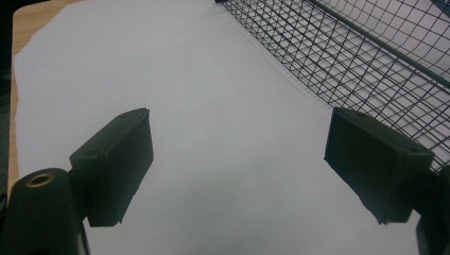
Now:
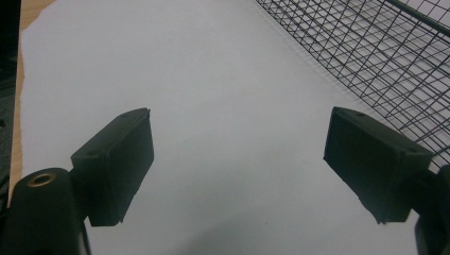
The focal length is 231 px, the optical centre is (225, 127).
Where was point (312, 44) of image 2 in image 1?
[292, 62]
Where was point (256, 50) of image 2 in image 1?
[240, 69]
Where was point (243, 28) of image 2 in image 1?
[228, 48]
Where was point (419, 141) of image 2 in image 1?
hidden
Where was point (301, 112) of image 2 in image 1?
[283, 128]
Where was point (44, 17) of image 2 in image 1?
[36, 43]
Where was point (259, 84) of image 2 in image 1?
[243, 102]
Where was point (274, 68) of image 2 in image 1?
[257, 86]
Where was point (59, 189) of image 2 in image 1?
on the gripper
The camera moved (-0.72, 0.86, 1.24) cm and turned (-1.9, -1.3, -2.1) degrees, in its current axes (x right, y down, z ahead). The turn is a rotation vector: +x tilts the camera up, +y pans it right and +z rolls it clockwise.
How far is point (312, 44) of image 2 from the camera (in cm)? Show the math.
Match in image 1: (292, 62)
Lens distortion: small
With the camera's turn undone = (292, 62) rotated by (1.9, 1.3, 2.1) degrees = (301, 56)
Disparity in y = 56 - 44 = 12 px
Pixels from centre = 56 - 127 = -71 px
Depth = (focal length * move down - pixels from centre * move ahead) / disparity = (231 * 0.86 - (-71) * 1.24) / 12 = (198.66 - (-88.04)) / 12 = 286.7 / 12 = 23.9 cm
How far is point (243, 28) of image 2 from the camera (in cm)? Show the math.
Match in image 1: (228, 48)
Lens distortion: small
With the camera's turn undone = (228, 48) rotated by (1.9, 1.3, 2.1) degrees = (236, 40)
Disparity in y = 40 - 28 = 12 px
Pixels from centre = 40 - 127 = -87 px
Depth = (focal length * move down - pixels from centre * move ahead) / disparity = (231 * 0.86 - (-87) * 1.24) / 12 = (198.66 - (-107.88)) / 12 = 306.54 / 12 = 25.5 cm
